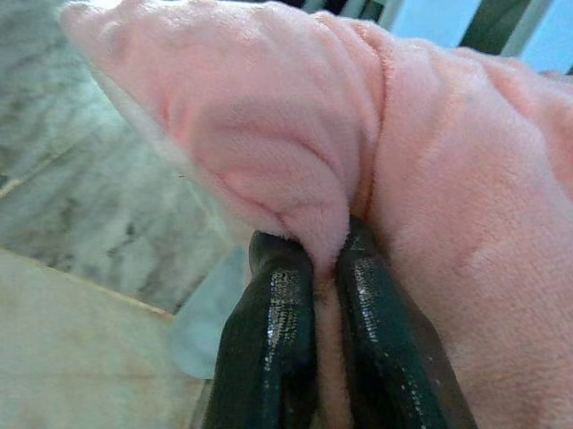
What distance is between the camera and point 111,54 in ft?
0.325

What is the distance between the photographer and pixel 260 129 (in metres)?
0.079

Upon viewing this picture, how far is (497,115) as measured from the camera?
8.8cm

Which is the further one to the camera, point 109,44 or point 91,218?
point 91,218

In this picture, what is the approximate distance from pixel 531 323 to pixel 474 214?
0.024 metres

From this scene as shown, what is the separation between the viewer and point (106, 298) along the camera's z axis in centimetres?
43.2

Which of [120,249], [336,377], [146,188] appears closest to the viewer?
[336,377]

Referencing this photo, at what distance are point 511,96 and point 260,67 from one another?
68 mm

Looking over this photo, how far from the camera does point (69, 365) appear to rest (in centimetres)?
37.2

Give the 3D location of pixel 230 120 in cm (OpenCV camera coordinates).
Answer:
(-1.3, -2.2, 8.0)

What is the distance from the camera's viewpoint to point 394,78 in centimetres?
9.6

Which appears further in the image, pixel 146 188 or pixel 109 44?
pixel 146 188

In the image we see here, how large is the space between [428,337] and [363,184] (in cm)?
4.3

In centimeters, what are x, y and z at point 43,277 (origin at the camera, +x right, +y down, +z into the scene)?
(-28.2, 6.8, 41.8)

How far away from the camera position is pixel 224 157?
81 millimetres

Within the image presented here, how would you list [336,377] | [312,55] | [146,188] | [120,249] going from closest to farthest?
[336,377] < [312,55] < [120,249] < [146,188]

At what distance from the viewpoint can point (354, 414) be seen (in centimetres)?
6.3

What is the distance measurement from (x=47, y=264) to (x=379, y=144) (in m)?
0.464

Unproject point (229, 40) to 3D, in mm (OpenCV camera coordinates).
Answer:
(-14, -43, 87)

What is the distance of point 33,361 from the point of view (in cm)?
36.3

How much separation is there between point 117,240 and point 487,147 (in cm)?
49.6

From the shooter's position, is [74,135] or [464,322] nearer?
[464,322]

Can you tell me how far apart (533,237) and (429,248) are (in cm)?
2.0
